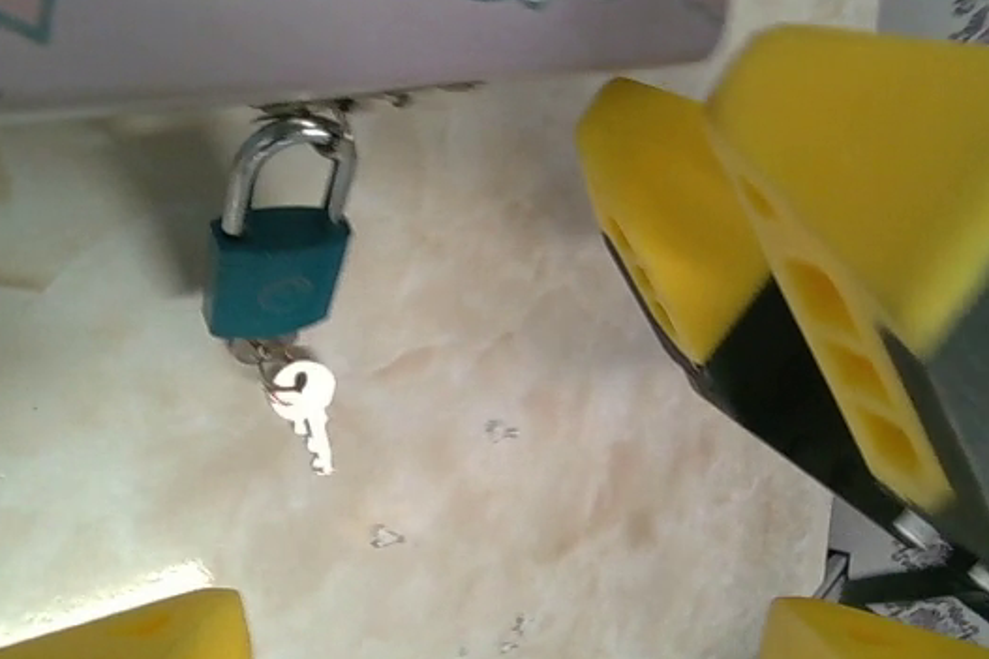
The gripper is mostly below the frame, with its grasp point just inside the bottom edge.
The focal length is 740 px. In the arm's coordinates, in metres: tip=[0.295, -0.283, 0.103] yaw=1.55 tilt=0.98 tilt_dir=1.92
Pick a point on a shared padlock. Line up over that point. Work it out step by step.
Shared padlock: pixel (280, 276)
Going straight down, the gripper lands at: (149, 494)
Offset right in the image ~ 0.014 m
Offset up in the image ~ 0.042 m
Image right, in the arm's axes = (cos(yaw), sin(yaw)) = (cos(1.55), sin(1.55)) = (0.021, 1.000)
Image up, in the arm's axes = (-sin(yaw), cos(yaw)) = (-1.000, 0.021)
Move = offset right * image right + offset up * image up = 0.014 * (0.021, 1.000) + 0.042 * (-1.000, 0.021) = (-0.042, 0.015) m
Goal = tip + move = (0.295, -0.283) + (-0.042, 0.015) = (0.253, -0.268) m
Length of the move = sqrt((-0.042)**2 + 0.015**2) = 0.045 m
Lined up before moving (within 0.02 m)? 0.045 >= 0.02, so no
